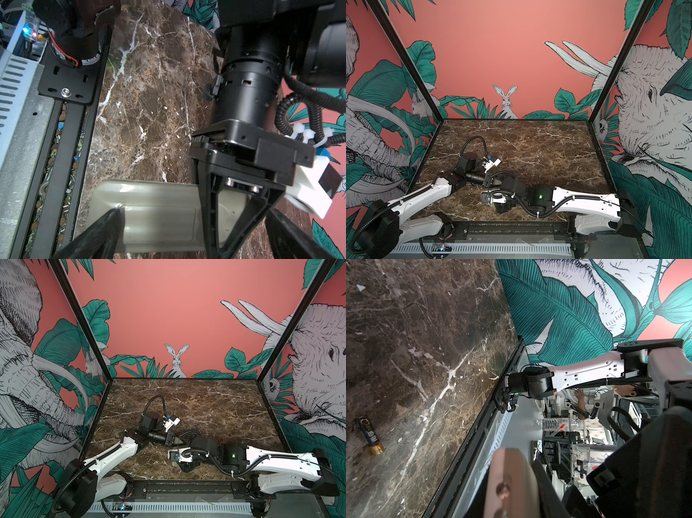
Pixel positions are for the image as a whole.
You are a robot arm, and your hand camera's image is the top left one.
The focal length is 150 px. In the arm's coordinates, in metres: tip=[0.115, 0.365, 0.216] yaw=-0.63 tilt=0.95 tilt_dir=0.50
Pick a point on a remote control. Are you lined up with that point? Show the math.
Remote control: at (156, 201)
Going straight down, the gripper lands at: (176, 213)
Error right in the image: about -0.015 m
Error up in the image: about 0.009 m
Image right, in the arm's axes = (cos(yaw), sin(yaw)) = (cos(-0.63), sin(-0.63)) = (0.808, -0.589)
Image up, in the arm's axes = (-sin(yaw), cos(yaw)) = (0.589, 0.808)
Move = error right * image right + error up * image up = -0.015 * (0.808, -0.589) + 0.009 * (0.589, 0.808) = (-0.007, 0.016) m
Goal = tip + move = (0.115, 0.365) + (-0.007, 0.016) = (0.108, 0.381) m
Length of the move = sqrt((-0.007)^2 + 0.016^2) = 0.017 m
Lined up (within 0.02 m)? 0.017 < 0.02, so yes
